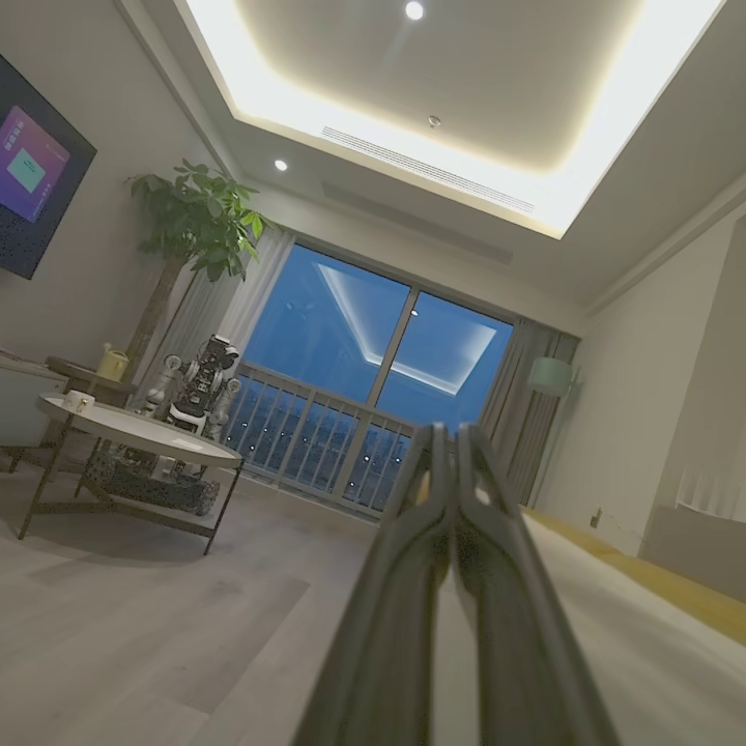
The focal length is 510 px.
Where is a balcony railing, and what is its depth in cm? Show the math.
Pixel: (315, 441)
Opposite edges: (292, 488), (328, 392)
Span in pixels = sqrt((328 - 292)**2 + (488 - 392)**2) = 103 px
Physical span ~ 70.2 cm
Depth = focal length * physical span / span in pixels = 510 * 70.2 / 103 = 347.6 cm
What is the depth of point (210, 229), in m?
2.94
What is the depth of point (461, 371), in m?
3.80
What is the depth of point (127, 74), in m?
2.43
